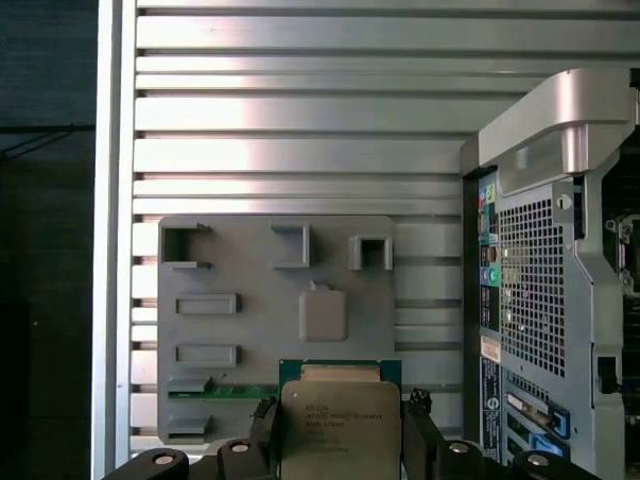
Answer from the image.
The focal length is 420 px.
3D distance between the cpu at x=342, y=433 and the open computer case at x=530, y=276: 8.1 in
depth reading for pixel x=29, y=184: 48.4 in
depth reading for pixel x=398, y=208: 15.7 in
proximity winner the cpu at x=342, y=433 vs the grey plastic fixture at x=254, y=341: The cpu
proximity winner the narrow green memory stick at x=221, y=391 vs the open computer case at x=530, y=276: The open computer case
